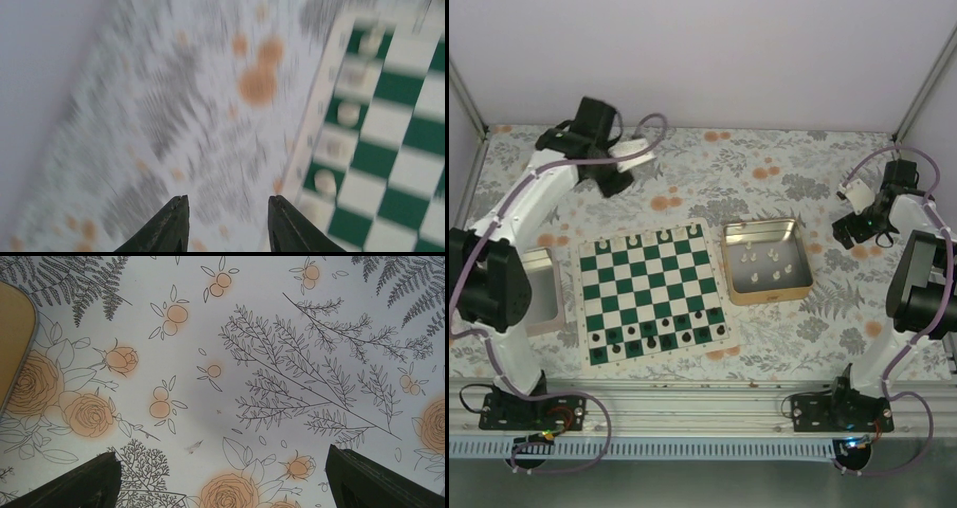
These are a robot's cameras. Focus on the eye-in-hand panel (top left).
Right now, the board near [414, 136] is 22.1 centimetres from the gripper tips.
